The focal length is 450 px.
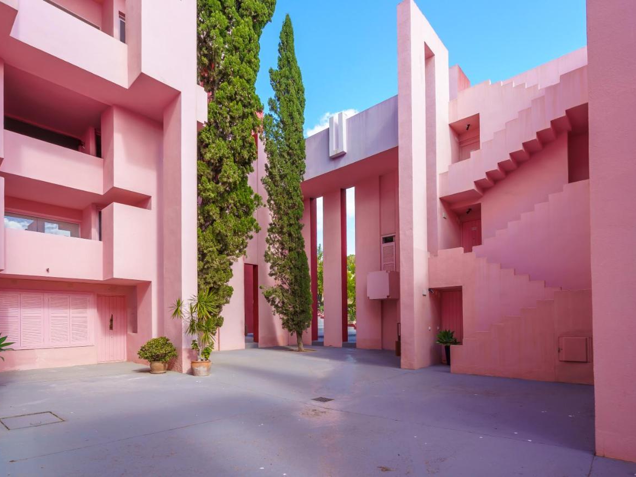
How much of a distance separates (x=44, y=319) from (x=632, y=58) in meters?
15.6

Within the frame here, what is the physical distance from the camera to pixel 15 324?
13107mm

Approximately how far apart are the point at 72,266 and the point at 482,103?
14.3m

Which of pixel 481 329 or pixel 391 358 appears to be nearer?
pixel 481 329

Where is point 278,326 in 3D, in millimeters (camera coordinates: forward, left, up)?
(21319, 1905, -4190)

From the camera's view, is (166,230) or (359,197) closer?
(166,230)

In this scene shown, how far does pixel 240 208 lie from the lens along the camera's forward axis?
14878 mm

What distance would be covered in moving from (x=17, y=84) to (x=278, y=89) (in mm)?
9126

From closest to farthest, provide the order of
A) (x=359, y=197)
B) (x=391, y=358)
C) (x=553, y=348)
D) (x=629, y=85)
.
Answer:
(x=629, y=85)
(x=553, y=348)
(x=391, y=358)
(x=359, y=197)

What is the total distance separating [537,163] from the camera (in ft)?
46.1

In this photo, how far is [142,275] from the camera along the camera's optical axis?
1409 centimetres

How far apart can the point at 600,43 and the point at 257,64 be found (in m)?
11.7

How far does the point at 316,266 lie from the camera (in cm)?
2349

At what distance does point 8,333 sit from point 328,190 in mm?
14361

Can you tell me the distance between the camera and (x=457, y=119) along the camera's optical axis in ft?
53.1

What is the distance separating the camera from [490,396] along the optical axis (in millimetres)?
9388

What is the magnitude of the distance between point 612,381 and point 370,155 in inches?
543

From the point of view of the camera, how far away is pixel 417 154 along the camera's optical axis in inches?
564

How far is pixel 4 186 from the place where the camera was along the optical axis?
12.5m

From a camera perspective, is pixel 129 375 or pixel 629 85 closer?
pixel 629 85

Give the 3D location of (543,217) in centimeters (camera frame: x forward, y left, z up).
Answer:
(1267, -649, 60)

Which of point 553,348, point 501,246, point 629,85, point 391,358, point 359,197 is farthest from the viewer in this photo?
point 359,197

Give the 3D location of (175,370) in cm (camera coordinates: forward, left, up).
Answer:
(1301, 415, -384)
